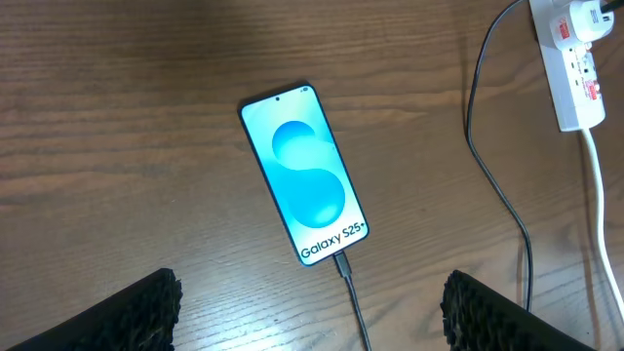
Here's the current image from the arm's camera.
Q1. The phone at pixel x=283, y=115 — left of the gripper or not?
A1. Yep.

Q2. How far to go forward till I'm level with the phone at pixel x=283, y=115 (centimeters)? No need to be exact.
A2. 21 cm.

